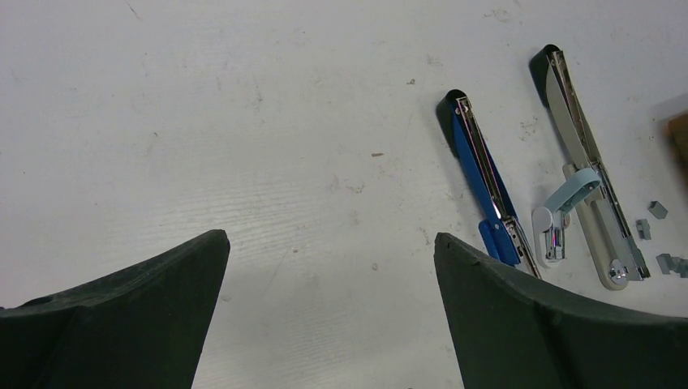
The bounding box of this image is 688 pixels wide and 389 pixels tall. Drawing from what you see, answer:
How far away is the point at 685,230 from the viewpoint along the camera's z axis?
1.451ft

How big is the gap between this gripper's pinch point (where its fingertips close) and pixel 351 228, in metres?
0.19

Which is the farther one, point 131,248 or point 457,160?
point 457,160

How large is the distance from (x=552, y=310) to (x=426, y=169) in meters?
0.30

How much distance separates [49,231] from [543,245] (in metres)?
0.46

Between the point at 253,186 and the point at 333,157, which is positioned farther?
the point at 333,157

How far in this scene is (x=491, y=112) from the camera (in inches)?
15.58

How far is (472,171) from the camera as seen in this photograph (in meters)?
0.35

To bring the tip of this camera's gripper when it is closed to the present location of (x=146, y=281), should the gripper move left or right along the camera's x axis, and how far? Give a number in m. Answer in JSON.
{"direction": "left", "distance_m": 0.045}

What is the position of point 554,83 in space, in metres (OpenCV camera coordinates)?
(0.242, -0.131, 0.395)

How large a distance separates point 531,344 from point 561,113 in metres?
0.41

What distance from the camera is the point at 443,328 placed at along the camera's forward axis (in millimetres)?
342

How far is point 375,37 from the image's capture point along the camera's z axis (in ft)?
1.22

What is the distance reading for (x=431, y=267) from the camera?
34.9cm

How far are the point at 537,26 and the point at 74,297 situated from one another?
524 millimetres

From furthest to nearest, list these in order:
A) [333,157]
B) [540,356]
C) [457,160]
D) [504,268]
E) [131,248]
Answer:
1. [457,160]
2. [333,157]
3. [131,248]
4. [504,268]
5. [540,356]

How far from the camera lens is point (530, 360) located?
0.241 feet

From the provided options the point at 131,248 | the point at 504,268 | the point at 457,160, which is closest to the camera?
the point at 504,268

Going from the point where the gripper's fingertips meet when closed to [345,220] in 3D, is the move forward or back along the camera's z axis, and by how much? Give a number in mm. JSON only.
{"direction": "forward", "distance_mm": 185}

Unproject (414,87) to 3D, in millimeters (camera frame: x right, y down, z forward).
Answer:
(77, -120, 375)

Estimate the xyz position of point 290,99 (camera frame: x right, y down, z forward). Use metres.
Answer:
(-0.049, -0.096, 0.339)

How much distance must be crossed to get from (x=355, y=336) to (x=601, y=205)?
0.31m

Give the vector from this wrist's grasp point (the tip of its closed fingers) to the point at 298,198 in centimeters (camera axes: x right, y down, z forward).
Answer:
(-3.5, -1.8, 17.7)

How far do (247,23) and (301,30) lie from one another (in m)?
0.05

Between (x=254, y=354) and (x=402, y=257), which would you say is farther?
(x=402, y=257)

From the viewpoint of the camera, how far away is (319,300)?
0.32 m

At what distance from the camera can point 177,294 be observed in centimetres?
10.5
